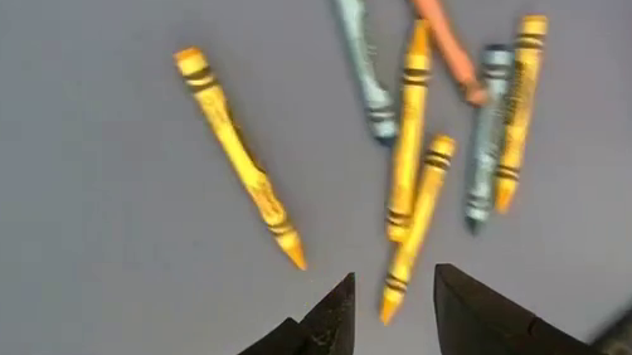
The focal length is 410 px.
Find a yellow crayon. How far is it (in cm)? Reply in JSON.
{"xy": [190, 62], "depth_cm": 12.8}
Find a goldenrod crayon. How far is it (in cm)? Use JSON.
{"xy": [417, 59], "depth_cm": 16.1}
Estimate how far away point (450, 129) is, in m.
0.185
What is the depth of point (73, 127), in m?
0.129
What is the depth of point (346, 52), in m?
0.156
